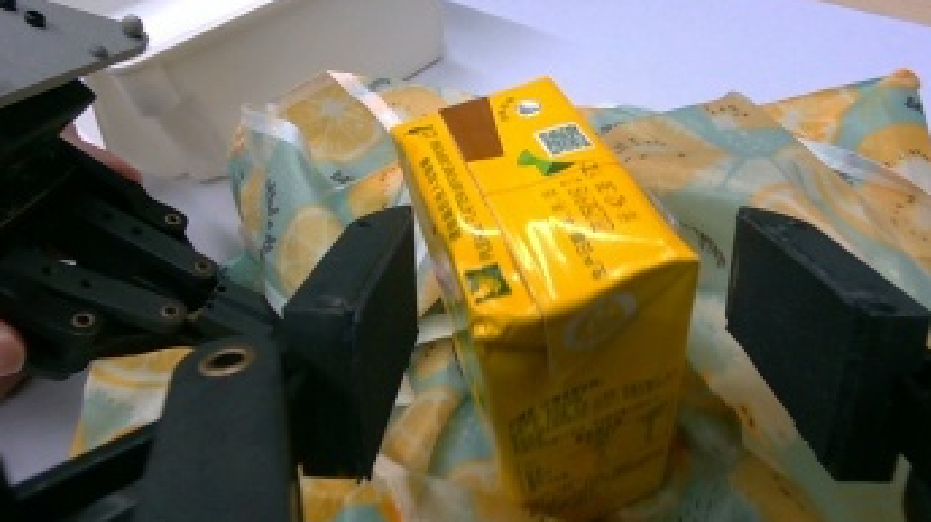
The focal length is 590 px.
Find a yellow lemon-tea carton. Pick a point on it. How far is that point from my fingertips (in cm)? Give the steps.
Where the fingertips would meet: pixel (567, 244), depth ≈ 11.2 cm
Yellow lemon-tea carton: pixel (564, 258), depth ≈ 10.1 cm
Forward = object depth - fingertip depth = 10.1 - 11.2 = -1.1 cm
Right of the fingertips ≈ -0.1 cm
Down from the fingertips ≈ 0.2 cm
Total distance = √(forward² + right² + down²) = √((-1.1)² + (-0.1)² + 0.2²) = 1.1 cm
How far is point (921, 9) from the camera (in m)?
0.373
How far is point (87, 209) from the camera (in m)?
0.190
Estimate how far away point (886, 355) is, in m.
0.068
